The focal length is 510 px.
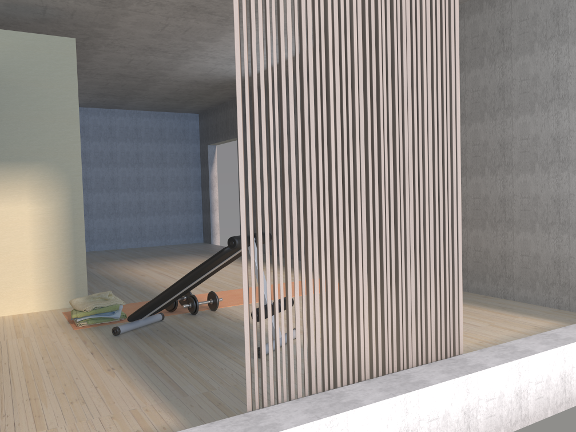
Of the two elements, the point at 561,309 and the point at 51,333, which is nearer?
the point at 51,333

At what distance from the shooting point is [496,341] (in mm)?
3327

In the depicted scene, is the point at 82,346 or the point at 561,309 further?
the point at 561,309

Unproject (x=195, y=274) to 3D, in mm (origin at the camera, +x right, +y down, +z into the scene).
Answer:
(-625, 396, 3441)

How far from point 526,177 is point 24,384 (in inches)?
158

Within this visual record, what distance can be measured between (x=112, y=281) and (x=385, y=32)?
16.5ft

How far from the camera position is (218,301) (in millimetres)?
4417

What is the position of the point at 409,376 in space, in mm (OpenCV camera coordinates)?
(490, 646, 2040)

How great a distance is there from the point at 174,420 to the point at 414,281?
1.24 m

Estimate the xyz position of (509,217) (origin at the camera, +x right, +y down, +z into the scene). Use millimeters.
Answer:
(1964, 15, 4504)

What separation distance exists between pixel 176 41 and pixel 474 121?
3350mm

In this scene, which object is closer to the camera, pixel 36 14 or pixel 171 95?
pixel 36 14

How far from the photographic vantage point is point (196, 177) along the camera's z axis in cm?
1088

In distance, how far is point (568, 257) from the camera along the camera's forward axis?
13.3 feet

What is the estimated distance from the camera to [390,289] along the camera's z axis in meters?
2.15

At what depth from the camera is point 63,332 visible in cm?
387

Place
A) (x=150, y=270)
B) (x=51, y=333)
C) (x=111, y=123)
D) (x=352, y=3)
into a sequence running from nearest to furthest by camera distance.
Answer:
(x=352, y=3) → (x=51, y=333) → (x=150, y=270) → (x=111, y=123)

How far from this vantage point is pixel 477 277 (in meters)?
4.82

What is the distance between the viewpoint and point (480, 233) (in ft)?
15.7

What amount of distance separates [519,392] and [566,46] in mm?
2995

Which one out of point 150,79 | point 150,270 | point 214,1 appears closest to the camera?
point 214,1

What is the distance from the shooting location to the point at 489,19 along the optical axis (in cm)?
458

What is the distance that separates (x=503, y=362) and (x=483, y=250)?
2750mm
